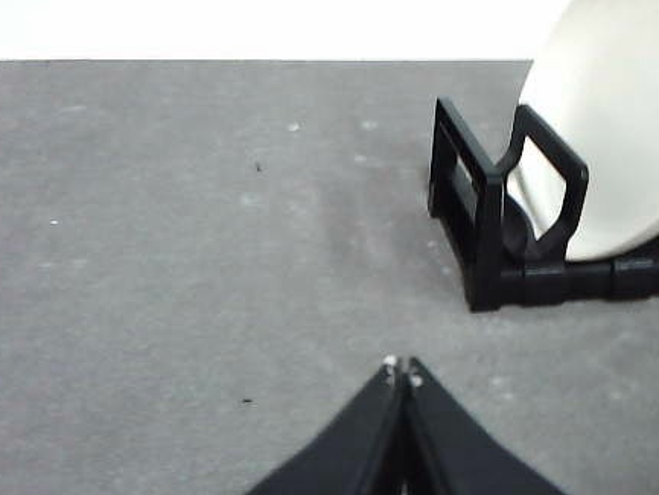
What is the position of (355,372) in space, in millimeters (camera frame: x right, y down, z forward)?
(12, 59, 325)

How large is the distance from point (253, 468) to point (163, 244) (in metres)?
0.18

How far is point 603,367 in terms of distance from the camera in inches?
12.81

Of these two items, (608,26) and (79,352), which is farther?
(608,26)

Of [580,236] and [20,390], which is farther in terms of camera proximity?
[580,236]

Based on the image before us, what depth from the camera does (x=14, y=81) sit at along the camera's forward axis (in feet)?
2.24

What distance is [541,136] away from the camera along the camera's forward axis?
1.309ft

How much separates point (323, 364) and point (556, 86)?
25.5cm

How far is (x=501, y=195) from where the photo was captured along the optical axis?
33.2 cm

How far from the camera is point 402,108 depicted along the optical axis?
2.082 feet

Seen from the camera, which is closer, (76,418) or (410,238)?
(76,418)

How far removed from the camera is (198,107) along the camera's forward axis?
0.63 metres

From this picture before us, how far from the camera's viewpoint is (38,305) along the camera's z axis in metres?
0.37

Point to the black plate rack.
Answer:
(513, 220)

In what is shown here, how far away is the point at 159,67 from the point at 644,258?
52.8 cm

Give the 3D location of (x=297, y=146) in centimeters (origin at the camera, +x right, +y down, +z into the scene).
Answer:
(-2.5, -8.0, 55.5)

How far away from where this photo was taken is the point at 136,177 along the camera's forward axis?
19.86 inches

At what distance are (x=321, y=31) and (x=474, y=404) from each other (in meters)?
0.55
